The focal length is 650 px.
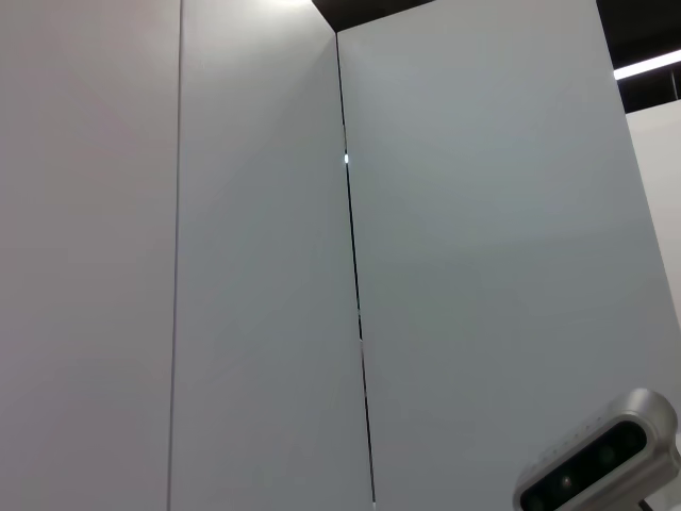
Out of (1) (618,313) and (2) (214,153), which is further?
(1) (618,313)

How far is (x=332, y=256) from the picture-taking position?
2.886 feet

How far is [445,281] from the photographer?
88.4 centimetres

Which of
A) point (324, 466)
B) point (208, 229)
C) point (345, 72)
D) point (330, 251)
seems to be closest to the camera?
point (208, 229)

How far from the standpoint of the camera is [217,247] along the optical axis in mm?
629

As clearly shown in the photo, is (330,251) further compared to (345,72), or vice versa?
(345,72)

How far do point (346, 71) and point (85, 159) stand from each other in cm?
62.7

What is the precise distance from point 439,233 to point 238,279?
1.163ft

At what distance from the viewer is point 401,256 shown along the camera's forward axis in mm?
921

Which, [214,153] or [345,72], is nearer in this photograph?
[214,153]

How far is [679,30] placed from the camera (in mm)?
2630

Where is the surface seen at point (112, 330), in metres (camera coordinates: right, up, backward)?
(-0.163, -0.053, -0.481)

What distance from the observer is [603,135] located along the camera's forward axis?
842 mm

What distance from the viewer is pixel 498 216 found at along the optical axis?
2.865 ft

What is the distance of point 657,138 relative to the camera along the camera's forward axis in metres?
1.794

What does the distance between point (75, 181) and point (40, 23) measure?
11.6cm

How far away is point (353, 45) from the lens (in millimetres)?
1045

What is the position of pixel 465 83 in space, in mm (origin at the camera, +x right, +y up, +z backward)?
(190, 252, -939)

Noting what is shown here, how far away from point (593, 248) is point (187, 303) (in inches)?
20.37

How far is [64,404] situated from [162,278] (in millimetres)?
143

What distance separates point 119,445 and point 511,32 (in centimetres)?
76.3

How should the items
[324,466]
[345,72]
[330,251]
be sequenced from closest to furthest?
[324,466] → [330,251] → [345,72]

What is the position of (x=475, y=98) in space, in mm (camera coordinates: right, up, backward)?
(202, 228, -927)
